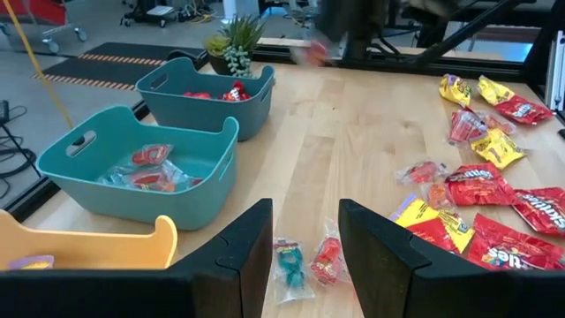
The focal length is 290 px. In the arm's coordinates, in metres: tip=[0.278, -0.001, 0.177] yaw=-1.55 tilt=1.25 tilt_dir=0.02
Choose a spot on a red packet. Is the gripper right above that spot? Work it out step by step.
Red packet: pixel (540, 206)
Spot straight below the gripper: below the picture
Error right in the picture ≈ 0.287 m
Error up in the picture ≈ 0.154 m
Picture right, in the arm's axes = (cos(yaw), sin(yaw)) = (cos(-1.55), sin(-1.55)) = (0.021, -1.000)
Picture up, in the arm's axes = (-sin(yaw), cos(yaw)) = (1.000, 0.021)
Move = error right × picture right + error up × picture up = 0.287 × (0.021, -1.000) + 0.154 × (1.000, 0.021) = (0.160, -0.284) m
Goal = tip + move = (0.278, -0.001) + (0.160, -0.284) = (0.438, -0.285) m
Distance to move = √(0.160² + (-0.284)²) = 0.326 m
Lined up (within 0.02 m)? 0.326 ≥ 0.02, so no
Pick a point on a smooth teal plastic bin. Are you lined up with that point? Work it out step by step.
Smooth teal plastic bin: pixel (203, 155)
Spot straight below the gripper: below the picture
Error right in the picture ≈ -0.129 m
Error up in the picture ≈ 0.251 m
Picture right, in the arm's axes = (cos(yaw), sin(yaw)) = (cos(-1.55), sin(-1.55)) = (0.021, -1.000)
Picture up, in the arm's axes = (-sin(yaw), cos(yaw)) = (1.000, 0.021)
Move = error right × picture right + error up × picture up = -0.129 × (0.021, -1.000) + 0.251 × (1.000, 0.021) = (0.248, 0.134) m
Goal = tip + move = (0.278, -0.001) + (0.248, 0.134) = (0.526, 0.133) m
Distance to move = √(0.248² + 0.134²) = 0.282 m
Lined up (within 0.02 m)? 0.282 ≥ 0.02, so no
